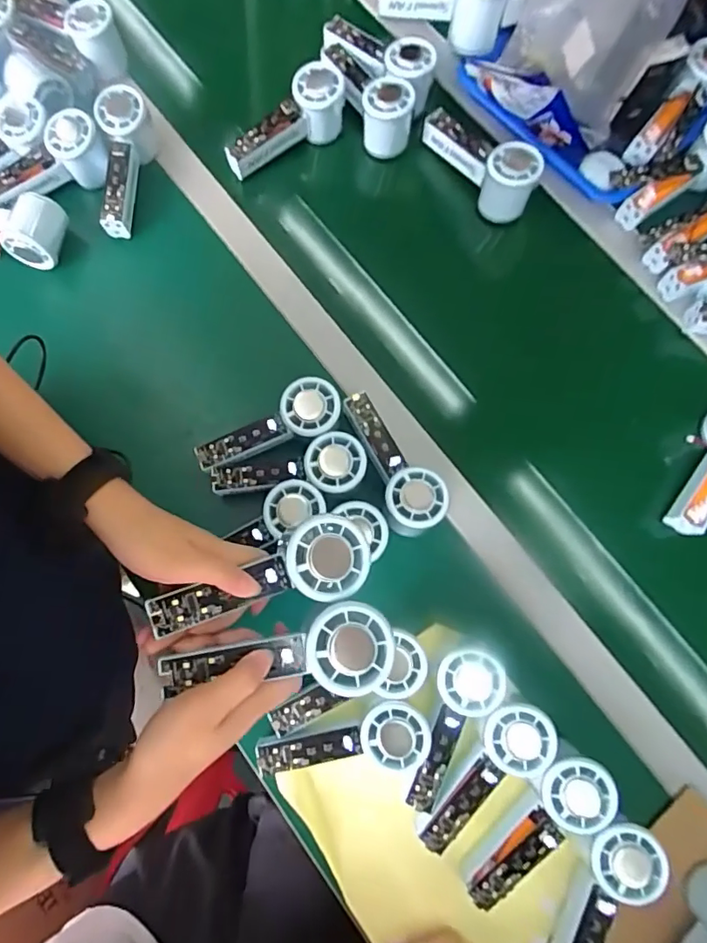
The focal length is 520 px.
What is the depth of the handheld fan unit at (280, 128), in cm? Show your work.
Opposite edges: (340, 72), (238, 180)
Actual size ≈ 17.3 cm
Size in the image = √((340 − 238)² + (180 − 72)²) = 149 px
Depth = focal length × actual size / size in the image = 520 × 17.3 / 149 = 60.4 cm
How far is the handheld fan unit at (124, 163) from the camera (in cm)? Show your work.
Opposite edges: (121, 82), (130, 239)
Actual size ≈ 18.0 cm
Size in the image = √((130 − 121)² + (239 − 82)²) = 157 px
Depth = focal length × actual size / size in the image = 520 × 18.0 / 157 = 59.6 cm
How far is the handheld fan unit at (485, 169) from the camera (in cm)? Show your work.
Opposite edges: (421, 135), (539, 185)
Actual size ≈ 14.5 cm
Size in the image = √((539 − 421)² + (185 − 135)²) = 128 px
Depth = focal length × actual size / size in the image = 520 × 14.5 / 128 = 58.9 cm
